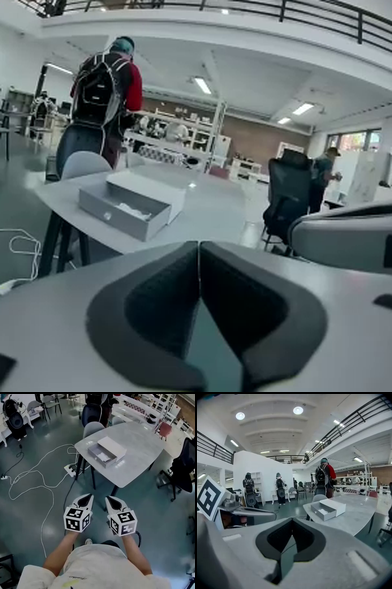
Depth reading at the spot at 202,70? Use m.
3.87 m, roughly.
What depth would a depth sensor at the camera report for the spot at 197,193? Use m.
I'd estimate 0.98 m.
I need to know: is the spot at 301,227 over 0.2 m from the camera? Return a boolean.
false
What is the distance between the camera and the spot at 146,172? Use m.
Looks like 1.12 m.
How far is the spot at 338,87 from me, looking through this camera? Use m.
Looks like 2.76 m.
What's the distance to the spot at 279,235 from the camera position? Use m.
Looks like 1.55 m.
